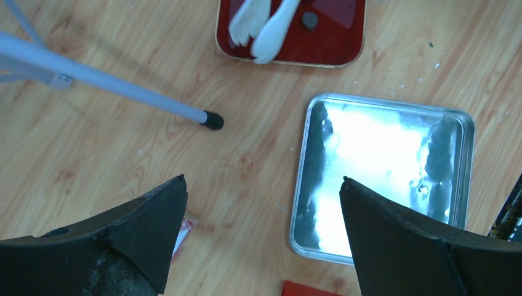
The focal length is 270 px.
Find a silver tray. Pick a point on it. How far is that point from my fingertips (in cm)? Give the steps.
Where the fingertips would meet: at (263, 181), depth ≈ 14.9 cm
Silver tray: at (394, 144), depth ≈ 30.3 cm
Ahead = object depth - fingertip depth = 30.3 - 14.9 = 15.4 cm
Right of the fingertips ≈ 14.8 cm
Down from the fingertips ≈ -2.4 cm
Total distance = sqrt(ahead^2 + right^2 + down^2) = sqrt(15.4^2 + 14.8^2 + (-2.4)^2) = 21.5 cm
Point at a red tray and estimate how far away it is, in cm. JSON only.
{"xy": [327, 47], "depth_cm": 31.2}
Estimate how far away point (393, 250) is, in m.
0.09
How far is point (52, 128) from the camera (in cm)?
33.0
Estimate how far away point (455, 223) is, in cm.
29.4
